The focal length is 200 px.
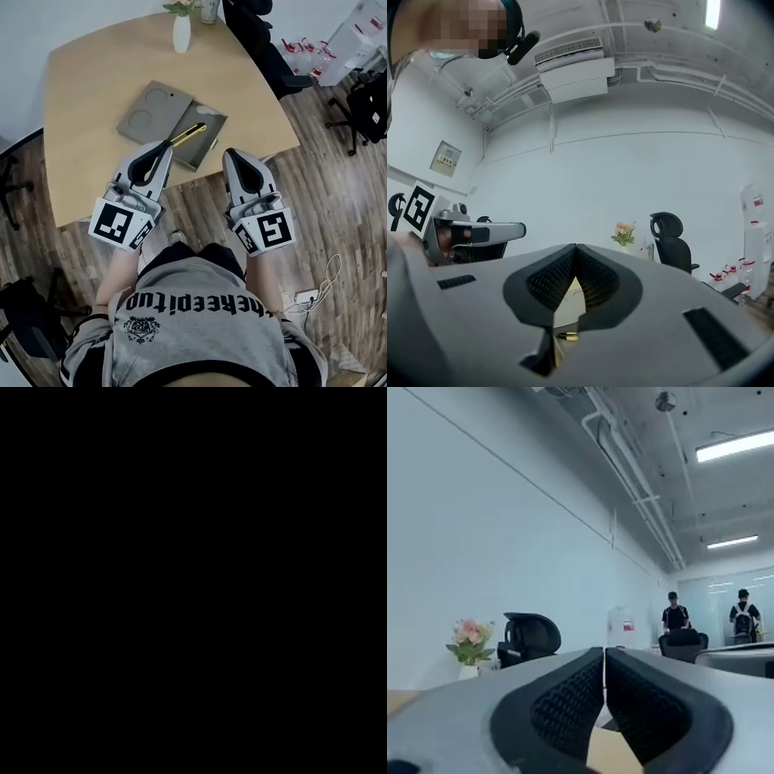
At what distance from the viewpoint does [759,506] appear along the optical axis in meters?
3.508

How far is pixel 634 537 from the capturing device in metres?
3.429

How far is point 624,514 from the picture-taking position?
312.6cm

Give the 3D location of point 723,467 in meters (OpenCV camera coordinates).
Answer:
(2.634, -2.033, 2.687)

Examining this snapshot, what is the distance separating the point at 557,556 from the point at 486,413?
4.082 ft

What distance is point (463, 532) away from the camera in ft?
3.260

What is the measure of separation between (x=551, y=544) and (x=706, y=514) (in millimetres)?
4604

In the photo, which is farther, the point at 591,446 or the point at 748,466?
the point at 748,466

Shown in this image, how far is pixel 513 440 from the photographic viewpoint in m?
1.277

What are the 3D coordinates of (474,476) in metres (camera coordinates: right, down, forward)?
(-0.666, -0.608, 1.034)

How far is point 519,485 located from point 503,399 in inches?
31.36

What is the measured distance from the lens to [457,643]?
56.8 cm

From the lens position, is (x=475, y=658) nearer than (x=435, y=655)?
Yes

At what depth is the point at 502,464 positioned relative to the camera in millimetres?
1209

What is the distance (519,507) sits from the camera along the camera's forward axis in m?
1.339

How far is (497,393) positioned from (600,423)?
3.346ft

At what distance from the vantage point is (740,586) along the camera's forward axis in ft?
14.436

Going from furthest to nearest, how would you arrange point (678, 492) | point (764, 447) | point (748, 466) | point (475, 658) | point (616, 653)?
point (678, 492) > point (748, 466) > point (764, 447) > point (475, 658) > point (616, 653)

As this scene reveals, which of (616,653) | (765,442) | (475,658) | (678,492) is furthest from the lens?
(678,492)

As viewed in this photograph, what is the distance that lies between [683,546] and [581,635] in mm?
4935

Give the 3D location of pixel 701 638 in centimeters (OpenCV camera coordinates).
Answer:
(122.2, 63.8, 180.7)

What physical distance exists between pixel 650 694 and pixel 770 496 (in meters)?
5.734

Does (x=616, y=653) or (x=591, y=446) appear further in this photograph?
(x=591, y=446)
